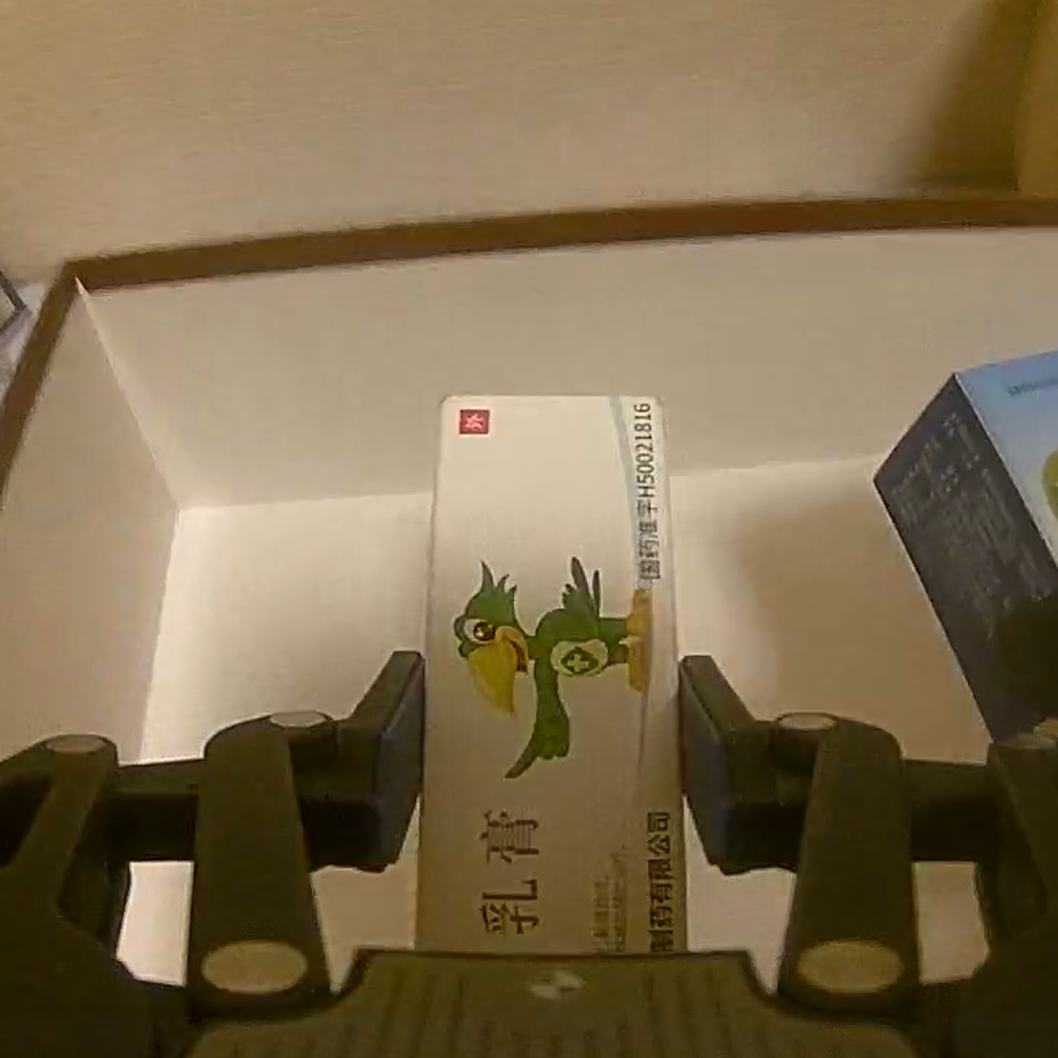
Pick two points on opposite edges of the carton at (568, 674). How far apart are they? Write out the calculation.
Physical size ≈ 3.5 cm
Endpoints: (427, 674), (675, 674)
Apparent size = 675 - 427 = 248 px
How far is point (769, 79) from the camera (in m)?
0.435
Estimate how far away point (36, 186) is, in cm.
41.3
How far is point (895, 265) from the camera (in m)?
0.292
